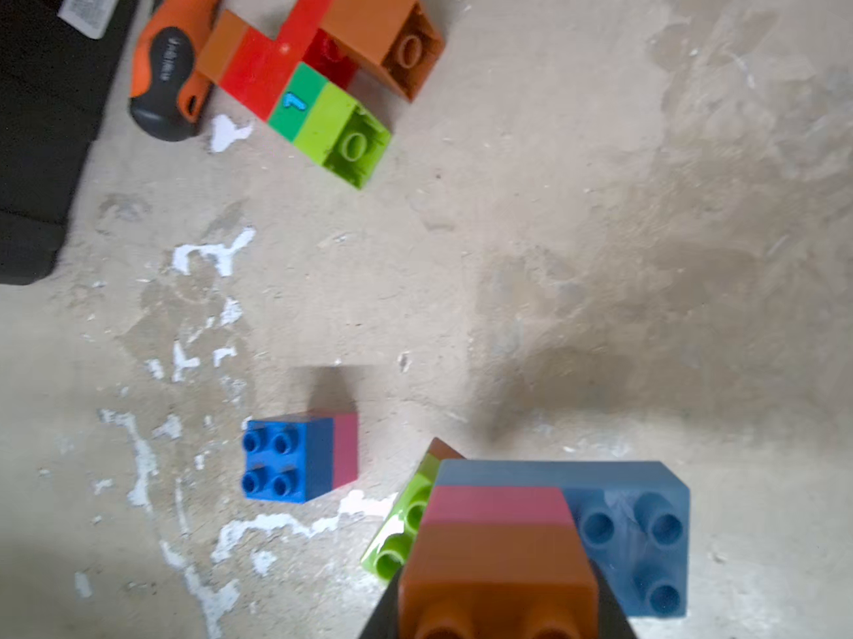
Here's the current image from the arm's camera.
In the gripper's frame, the orange lego brick near (377, 22) sits relative to its pointing line, up or down, at 12 centimeters up.
Ignoring sideways offset, the long blue brick near (625, 498) is ahead of the fingertips along the approach axis by 2 centimeters.
The gripper is lined up with the long blue brick near (625, 498) once it moves 3 centimeters to the right and 1 centimeter up.
The left/right displacement of the orange lego brick near (377, 22) relative to the tool tip is 5 centimeters to the left.
The remaining forward travel before the fingers are even with the orange lego brick near (377, 22) is 16 centimeters.
